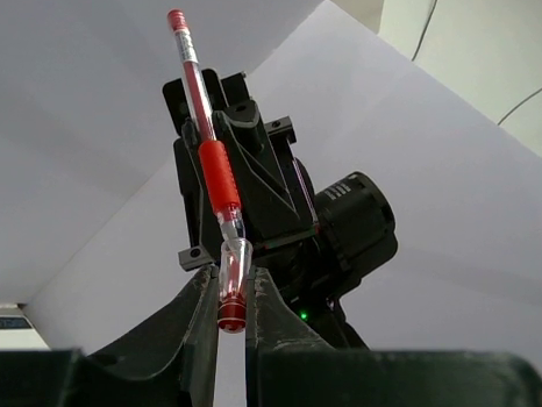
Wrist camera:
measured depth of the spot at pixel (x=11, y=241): 79.6 centimeters.
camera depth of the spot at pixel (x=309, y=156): 95.7 centimeters.
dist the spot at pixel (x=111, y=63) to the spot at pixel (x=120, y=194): 34.1 centimeters.
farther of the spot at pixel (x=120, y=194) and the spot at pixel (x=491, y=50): The spot at pixel (x=491, y=50).
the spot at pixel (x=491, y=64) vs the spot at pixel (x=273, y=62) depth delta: 62.4 centimeters.
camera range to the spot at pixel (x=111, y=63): 69.8 centimeters.
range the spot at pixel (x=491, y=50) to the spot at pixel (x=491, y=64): 5.4 centimeters.
